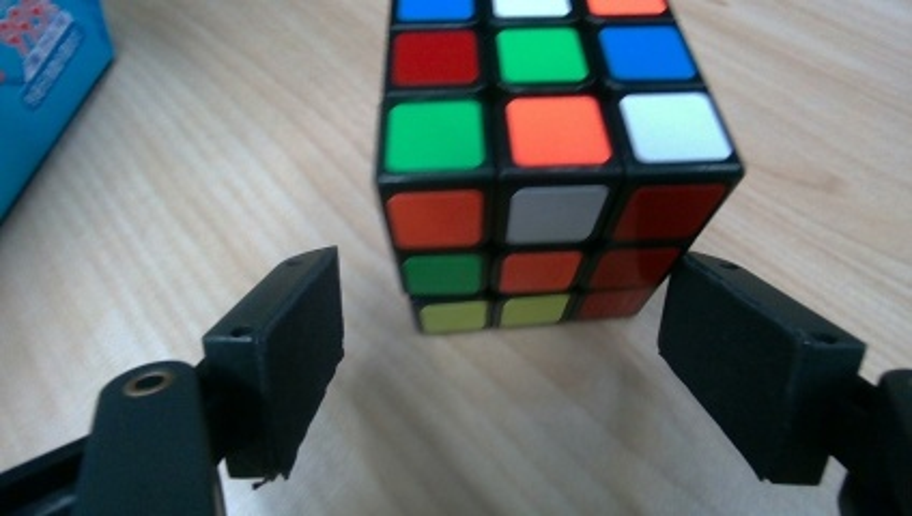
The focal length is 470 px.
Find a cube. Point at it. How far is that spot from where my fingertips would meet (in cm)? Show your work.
Where the fingertips would meet: pixel (491, 293), depth ≈ 11.2 cm
Cube: pixel (549, 162), depth ≈ 6.9 cm
Ahead = object depth - fingertip depth = 6.9 - 11.2 = -4.3 cm
Right of the fingertips ≈ 0.5 cm
Down from the fingertips ≈ -2.3 cm
Total distance = √(ahead² + right² + down²) = √((-4.3)² + 0.5² + (-2.3)²) = 4.9 cm
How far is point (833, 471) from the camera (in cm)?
8.6
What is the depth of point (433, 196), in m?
0.07
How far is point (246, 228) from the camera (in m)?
0.13
